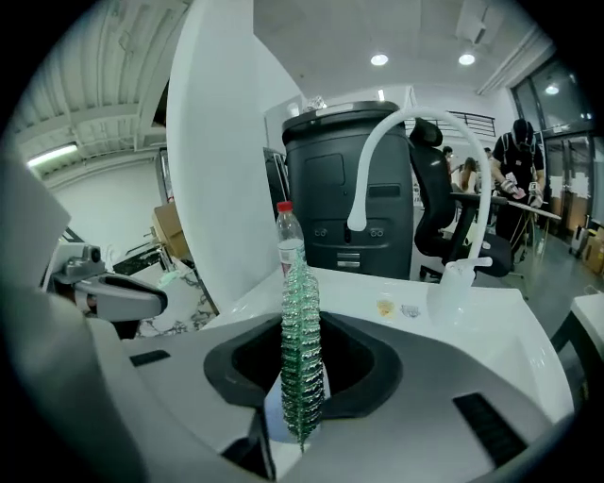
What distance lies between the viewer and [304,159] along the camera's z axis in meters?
0.534

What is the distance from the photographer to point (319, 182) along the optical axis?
54.2 cm

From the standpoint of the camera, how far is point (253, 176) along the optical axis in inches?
15.58

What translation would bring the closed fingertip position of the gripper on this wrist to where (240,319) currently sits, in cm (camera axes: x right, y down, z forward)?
(-13.7, 12.0, 17.6)

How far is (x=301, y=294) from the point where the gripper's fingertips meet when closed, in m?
0.038

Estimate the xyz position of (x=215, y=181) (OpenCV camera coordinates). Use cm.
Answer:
(-21.6, -15.0, 29.9)

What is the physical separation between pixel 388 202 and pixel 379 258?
229mm

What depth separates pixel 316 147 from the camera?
0.496m

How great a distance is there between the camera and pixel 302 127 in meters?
0.463

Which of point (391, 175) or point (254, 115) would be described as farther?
point (391, 175)

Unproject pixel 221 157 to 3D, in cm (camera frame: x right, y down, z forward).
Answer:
(-21.0, -21.7, 29.8)

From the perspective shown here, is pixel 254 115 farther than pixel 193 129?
Yes

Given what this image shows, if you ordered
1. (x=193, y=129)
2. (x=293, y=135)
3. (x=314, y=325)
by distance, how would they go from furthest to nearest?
(x=293, y=135), (x=193, y=129), (x=314, y=325)

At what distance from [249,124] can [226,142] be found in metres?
0.121

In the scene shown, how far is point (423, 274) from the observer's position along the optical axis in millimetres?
1012

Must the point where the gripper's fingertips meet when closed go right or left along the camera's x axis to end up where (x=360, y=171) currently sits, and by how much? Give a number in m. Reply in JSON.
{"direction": "right", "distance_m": 0.086}

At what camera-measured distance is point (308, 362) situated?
64 mm

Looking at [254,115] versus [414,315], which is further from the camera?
[254,115]

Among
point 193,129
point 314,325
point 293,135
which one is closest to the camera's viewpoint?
point 314,325

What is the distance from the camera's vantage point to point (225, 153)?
0.305m

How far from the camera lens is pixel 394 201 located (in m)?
0.469

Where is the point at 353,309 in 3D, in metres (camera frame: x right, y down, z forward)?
(0.107, 0.147, 0.285)

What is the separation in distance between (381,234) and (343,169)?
0.962ft

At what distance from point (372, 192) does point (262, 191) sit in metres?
0.389

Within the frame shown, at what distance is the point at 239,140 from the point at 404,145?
57.3 cm

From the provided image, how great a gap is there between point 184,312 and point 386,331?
708 mm

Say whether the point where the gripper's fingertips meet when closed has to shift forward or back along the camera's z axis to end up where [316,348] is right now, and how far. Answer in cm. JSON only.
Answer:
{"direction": "back", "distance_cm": 3.8}
